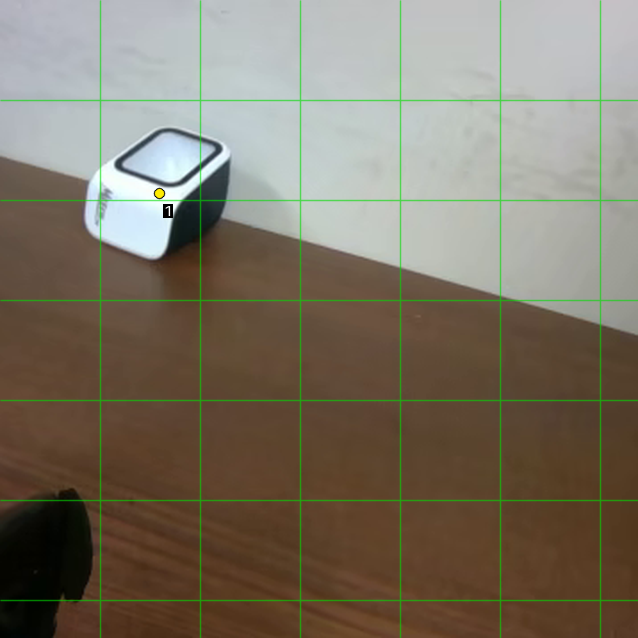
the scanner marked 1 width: 13 centimeters
